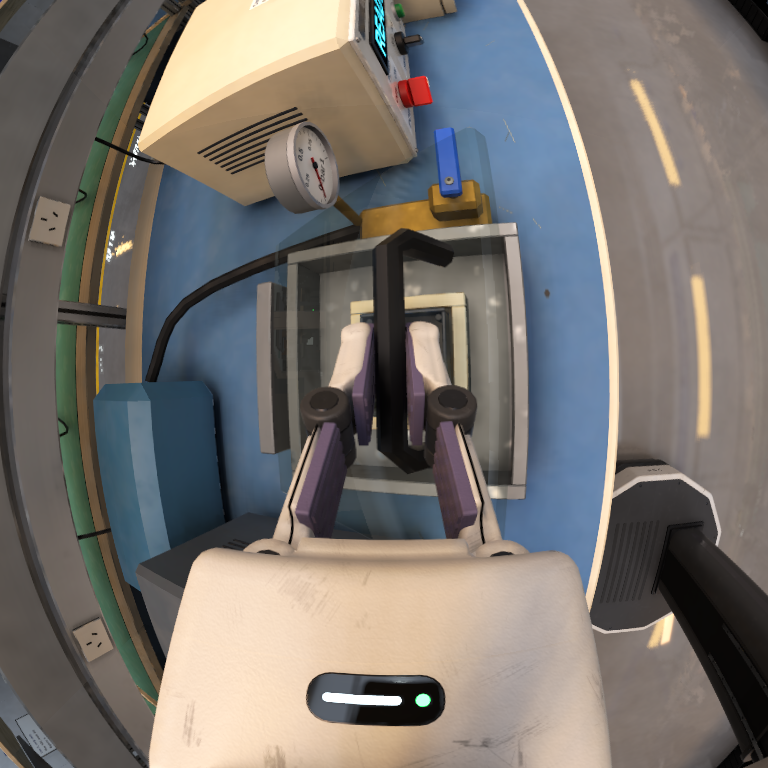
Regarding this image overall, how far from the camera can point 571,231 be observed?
299mm

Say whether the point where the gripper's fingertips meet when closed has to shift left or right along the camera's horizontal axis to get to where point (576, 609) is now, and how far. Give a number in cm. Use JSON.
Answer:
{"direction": "right", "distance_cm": 2.8}

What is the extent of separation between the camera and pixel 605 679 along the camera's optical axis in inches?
38.05

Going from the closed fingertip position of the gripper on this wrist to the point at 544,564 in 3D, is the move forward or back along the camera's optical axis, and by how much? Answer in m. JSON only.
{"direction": "back", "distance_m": 0.086}

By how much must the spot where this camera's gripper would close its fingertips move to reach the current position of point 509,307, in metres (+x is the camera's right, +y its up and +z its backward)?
(0.100, 0.056, -0.137)

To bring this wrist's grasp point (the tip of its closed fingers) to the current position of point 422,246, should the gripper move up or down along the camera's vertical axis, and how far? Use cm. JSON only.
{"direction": "up", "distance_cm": 5.1}

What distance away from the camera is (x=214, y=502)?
16.32 inches

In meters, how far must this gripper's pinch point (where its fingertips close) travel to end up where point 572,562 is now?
0.098

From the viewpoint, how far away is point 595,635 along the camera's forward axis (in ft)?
3.289

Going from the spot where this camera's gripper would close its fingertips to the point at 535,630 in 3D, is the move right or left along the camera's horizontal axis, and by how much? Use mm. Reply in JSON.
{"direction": "right", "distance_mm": 20}

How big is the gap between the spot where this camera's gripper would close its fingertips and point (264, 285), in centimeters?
22.3

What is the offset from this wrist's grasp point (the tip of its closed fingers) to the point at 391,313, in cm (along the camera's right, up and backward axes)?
(0.0, 2.0, 0.8)

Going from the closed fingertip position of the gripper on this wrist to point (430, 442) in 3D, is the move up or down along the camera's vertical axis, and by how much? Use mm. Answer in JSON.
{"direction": "down", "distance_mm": 24}

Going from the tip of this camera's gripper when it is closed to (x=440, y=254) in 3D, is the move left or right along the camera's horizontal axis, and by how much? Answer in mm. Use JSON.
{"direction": "right", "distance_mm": 22}

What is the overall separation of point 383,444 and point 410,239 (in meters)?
0.081

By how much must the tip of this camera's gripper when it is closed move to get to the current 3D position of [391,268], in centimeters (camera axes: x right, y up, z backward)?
(0.0, 3.7, 0.8)

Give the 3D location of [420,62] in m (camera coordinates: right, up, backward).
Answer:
(0.049, 0.434, -0.339)

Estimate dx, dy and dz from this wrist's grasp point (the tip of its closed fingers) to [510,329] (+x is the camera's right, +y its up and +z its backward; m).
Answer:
(0.103, 0.040, -0.145)
